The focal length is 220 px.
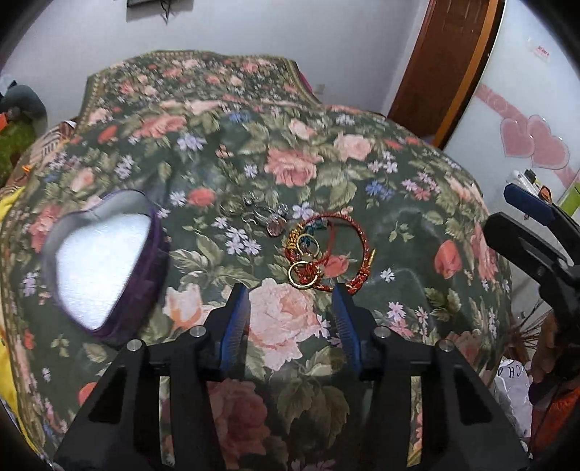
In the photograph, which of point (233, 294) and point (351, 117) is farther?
point (351, 117)

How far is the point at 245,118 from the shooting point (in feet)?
0.756

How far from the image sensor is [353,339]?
7.1cm

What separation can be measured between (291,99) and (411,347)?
2.310ft

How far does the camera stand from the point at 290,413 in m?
0.089

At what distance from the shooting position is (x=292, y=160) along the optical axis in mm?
213

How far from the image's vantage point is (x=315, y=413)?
0.088 metres

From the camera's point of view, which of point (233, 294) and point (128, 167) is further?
point (128, 167)

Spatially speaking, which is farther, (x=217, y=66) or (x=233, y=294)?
(x=217, y=66)

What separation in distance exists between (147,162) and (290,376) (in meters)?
0.209

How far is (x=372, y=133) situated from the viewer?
0.218 metres

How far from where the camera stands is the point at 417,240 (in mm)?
145

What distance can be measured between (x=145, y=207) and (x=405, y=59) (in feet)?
7.892

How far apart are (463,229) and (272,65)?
0.799m

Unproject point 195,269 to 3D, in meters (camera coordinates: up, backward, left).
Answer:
(-0.024, -0.138, 0.063)

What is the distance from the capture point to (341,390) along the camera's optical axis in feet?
0.315

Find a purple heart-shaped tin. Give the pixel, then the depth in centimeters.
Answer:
[105,261], 10.0 centimeters

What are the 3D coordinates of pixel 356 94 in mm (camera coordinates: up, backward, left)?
(1302, -1718, -607)
